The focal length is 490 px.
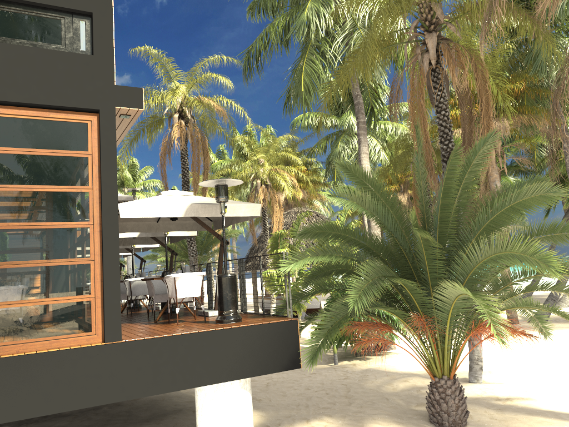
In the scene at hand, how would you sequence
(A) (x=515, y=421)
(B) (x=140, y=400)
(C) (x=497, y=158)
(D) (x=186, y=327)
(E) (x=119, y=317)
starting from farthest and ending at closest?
1. (C) (x=497, y=158)
2. (B) (x=140, y=400)
3. (A) (x=515, y=421)
4. (D) (x=186, y=327)
5. (E) (x=119, y=317)

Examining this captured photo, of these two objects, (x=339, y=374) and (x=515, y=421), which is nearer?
(x=515, y=421)

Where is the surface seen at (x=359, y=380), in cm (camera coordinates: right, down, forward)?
(161, 380, 1062)

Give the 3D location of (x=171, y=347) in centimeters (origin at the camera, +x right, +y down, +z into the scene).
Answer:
(-145, 184, 633)

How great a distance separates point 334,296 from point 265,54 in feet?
30.1

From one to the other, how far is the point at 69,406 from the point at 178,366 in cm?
131

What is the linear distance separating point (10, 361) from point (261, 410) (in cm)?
478

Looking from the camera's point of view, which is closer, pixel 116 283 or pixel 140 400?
pixel 116 283

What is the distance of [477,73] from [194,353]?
24.6ft

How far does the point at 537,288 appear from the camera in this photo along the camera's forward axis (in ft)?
25.9

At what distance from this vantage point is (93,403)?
228 inches

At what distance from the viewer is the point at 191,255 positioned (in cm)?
2234

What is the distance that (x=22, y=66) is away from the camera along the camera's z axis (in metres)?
5.99

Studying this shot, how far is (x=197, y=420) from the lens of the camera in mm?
6895

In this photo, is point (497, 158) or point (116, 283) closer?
point (116, 283)

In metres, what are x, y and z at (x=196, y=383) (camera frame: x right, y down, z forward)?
(-1.15, 2.34, 6.41)

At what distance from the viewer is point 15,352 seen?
18.2 feet

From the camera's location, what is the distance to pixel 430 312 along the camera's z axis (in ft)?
26.5

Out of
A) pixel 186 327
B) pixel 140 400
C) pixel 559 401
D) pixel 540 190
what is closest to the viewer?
pixel 540 190

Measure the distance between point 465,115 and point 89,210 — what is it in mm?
8441

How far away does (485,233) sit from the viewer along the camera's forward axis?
7350 millimetres

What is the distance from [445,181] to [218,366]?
4140mm

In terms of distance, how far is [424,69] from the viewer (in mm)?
10299
